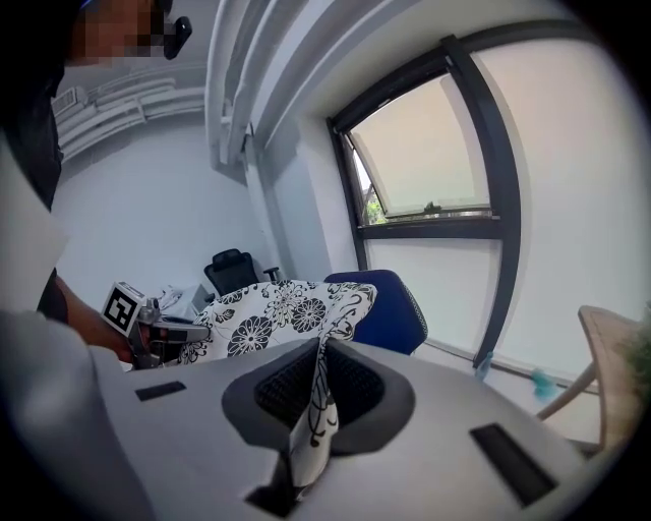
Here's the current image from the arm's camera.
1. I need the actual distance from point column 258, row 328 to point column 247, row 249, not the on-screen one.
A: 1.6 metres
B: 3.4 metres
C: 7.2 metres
A
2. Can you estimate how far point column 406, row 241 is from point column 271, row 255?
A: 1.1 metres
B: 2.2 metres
A
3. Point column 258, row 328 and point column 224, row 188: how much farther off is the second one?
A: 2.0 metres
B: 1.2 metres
B
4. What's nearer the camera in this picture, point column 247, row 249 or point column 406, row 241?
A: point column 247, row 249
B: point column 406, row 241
B
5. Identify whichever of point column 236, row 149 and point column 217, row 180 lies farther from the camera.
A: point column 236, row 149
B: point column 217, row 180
B
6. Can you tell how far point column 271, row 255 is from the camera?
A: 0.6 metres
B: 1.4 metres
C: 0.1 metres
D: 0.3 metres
B
